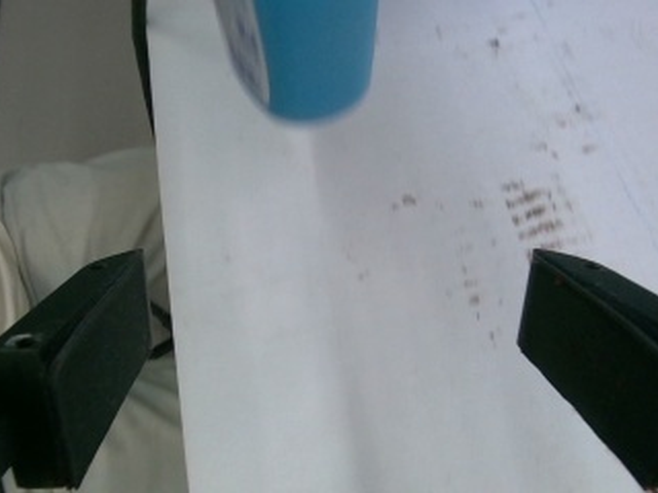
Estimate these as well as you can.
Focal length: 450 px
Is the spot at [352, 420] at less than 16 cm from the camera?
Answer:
No.
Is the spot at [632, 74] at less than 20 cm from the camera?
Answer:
No.
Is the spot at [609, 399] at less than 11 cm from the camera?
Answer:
Yes.
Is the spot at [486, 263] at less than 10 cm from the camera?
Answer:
No.
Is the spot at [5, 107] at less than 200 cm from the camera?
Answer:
Yes.
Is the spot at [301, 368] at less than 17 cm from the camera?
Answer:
No.
